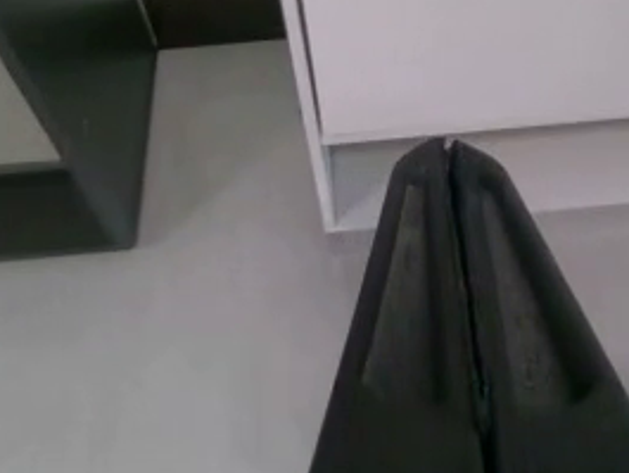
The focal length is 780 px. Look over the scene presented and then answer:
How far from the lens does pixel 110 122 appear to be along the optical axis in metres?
0.663

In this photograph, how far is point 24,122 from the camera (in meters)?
0.552

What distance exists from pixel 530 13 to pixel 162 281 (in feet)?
1.244

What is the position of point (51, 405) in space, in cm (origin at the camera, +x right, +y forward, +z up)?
(-20.5, 63.5, -13.2)

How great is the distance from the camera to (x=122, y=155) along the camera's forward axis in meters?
0.680

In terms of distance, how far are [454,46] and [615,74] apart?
125 millimetres

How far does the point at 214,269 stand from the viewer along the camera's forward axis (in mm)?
681

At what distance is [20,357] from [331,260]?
0.265 m

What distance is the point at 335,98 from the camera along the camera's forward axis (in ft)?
1.784

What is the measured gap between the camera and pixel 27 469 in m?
0.612

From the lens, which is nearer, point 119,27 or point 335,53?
point 335,53

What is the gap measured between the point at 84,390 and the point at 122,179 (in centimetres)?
17.5

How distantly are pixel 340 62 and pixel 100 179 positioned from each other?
9.06 inches

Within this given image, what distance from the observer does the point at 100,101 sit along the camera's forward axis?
25.53 inches

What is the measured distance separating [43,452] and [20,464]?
18 mm

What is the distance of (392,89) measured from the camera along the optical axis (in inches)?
21.13

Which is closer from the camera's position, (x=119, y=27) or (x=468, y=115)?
(x=468, y=115)

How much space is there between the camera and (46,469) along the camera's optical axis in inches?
24.04

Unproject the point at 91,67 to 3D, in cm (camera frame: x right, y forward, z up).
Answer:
(-17.6, 63.1, 13.5)

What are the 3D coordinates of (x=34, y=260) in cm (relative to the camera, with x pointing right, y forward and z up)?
(-24.3, 70.3, -2.0)

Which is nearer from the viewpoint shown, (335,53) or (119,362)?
(335,53)
